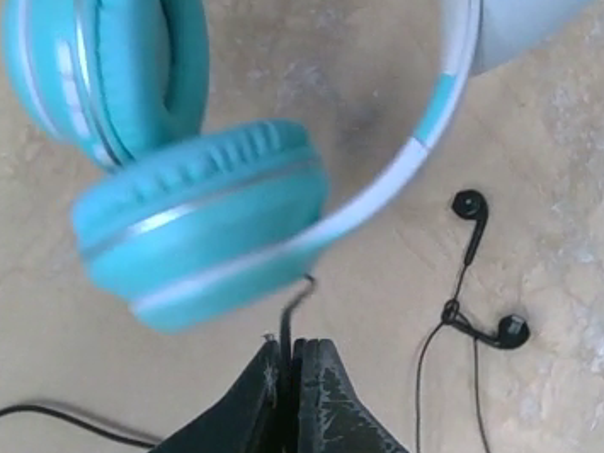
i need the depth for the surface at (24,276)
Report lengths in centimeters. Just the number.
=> 40.8
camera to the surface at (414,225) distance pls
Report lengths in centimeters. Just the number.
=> 36.8
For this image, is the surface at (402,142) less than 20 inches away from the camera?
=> yes
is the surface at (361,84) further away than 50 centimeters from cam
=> no
